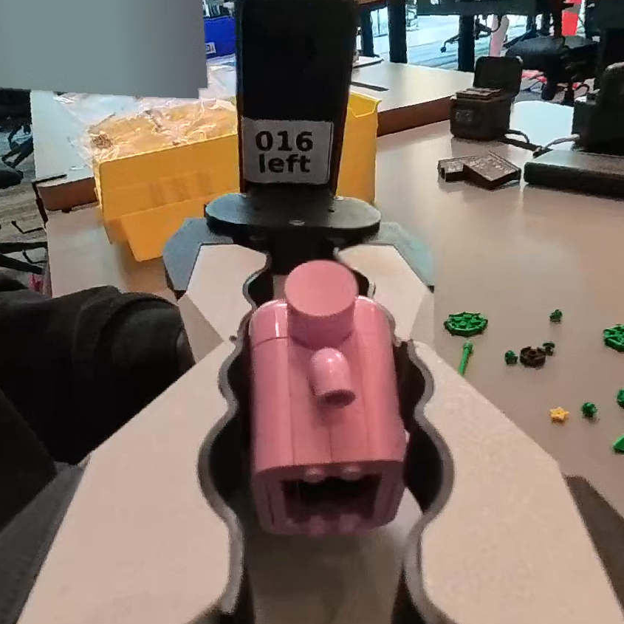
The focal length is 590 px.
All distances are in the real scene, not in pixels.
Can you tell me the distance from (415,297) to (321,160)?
4.09 inches

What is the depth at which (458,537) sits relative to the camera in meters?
0.08

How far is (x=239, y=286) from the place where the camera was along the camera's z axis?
0.20 metres

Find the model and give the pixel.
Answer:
(326, 426)

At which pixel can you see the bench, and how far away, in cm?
[579,258], 49.3 cm

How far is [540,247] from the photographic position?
1.709 feet

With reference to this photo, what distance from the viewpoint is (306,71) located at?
245 mm

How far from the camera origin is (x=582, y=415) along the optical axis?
323 millimetres

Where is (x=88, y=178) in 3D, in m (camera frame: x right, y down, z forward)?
(-0.290, -0.170, 0.830)

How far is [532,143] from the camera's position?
0.79 meters

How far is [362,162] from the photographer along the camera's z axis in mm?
651

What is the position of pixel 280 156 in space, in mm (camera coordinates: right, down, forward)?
(-12, -65, 270)

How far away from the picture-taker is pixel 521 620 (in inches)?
2.54
